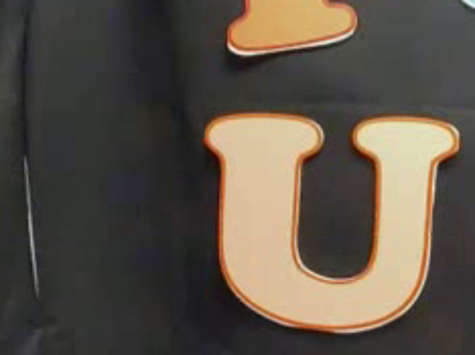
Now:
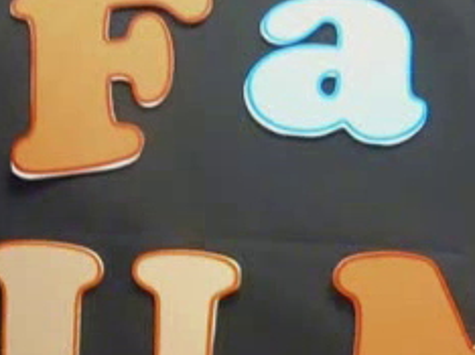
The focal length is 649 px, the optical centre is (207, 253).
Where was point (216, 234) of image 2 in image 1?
[430, 103]
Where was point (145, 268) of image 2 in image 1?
[365, 134]
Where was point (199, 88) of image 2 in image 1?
out of view
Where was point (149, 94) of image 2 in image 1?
out of view
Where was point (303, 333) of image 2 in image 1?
out of view
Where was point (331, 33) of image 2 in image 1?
out of view
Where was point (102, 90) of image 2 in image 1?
out of view
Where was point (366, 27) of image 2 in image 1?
out of view
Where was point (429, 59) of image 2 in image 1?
out of view
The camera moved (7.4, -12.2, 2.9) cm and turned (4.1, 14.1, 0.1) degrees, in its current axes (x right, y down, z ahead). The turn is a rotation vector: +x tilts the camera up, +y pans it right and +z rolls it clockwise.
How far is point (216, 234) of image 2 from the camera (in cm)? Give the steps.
In image 1: (430, 103)
Lens distortion: too large to triangulate
Estimated depth ≈ 75.7 cm
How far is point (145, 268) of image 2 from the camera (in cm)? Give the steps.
In image 1: (365, 134)
Lens distortion: too large to triangulate
Estimated depth ≈ 76.7 cm
